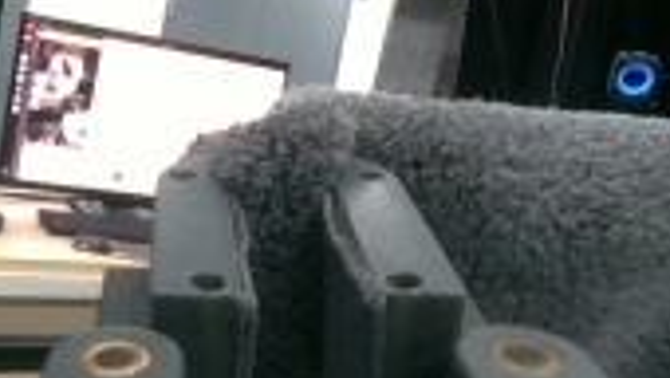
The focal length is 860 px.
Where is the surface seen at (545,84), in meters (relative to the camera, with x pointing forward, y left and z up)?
(1.548, -0.350, 0.180)

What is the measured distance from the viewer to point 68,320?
54.22 inches

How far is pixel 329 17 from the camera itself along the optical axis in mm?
5181

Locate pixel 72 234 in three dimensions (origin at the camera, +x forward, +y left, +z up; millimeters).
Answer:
(1547, 492, -85)

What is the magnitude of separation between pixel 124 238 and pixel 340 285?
1556 mm

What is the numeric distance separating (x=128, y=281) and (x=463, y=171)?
62 millimetres

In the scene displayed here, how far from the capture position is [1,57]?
163.2 cm

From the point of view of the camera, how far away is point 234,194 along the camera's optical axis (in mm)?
102

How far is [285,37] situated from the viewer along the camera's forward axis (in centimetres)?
500.3

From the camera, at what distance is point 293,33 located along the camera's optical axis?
16.531 feet

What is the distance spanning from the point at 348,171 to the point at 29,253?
134.6 centimetres

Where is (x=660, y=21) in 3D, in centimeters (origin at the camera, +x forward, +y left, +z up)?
(155.3, -53.6, 28.4)

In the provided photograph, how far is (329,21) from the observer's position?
17.019 ft

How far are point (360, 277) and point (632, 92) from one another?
1.561 m

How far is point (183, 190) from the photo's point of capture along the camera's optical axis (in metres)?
0.097

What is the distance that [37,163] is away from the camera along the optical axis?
1674 millimetres

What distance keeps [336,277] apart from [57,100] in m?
1.687
